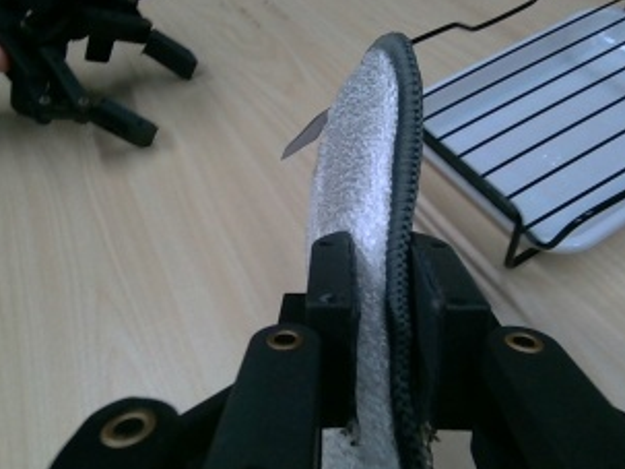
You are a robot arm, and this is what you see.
closer one (pixel x=11, y=15, pixel x=359, y=439)	Pixel x=359, y=439.
closer to viewer pixel x=593, y=240 vs pixel x=246, y=21	Pixel x=593, y=240.
additional distance pixel x=246, y=160 beyond pixel x=170, y=321	0.063 m.
